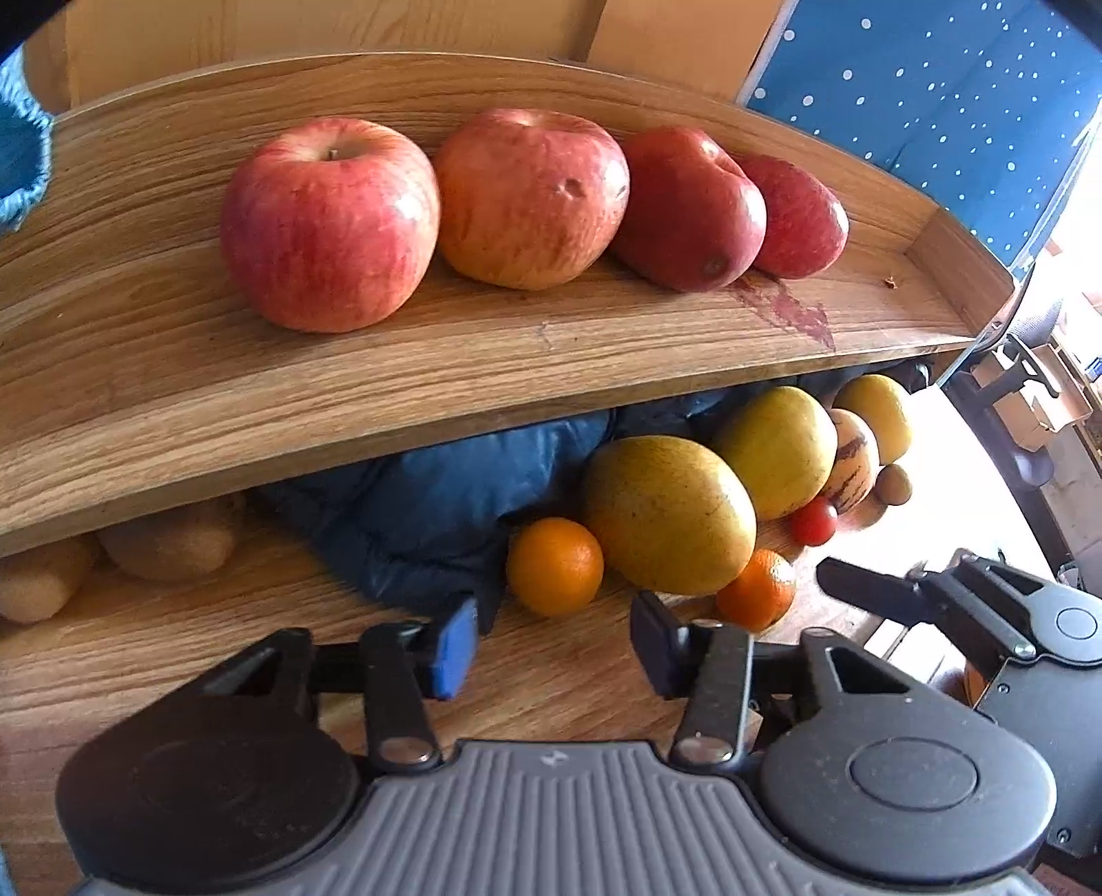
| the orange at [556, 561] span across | 0.032 m |
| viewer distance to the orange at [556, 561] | 0.159 m |
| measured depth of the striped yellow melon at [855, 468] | 0.216 m |
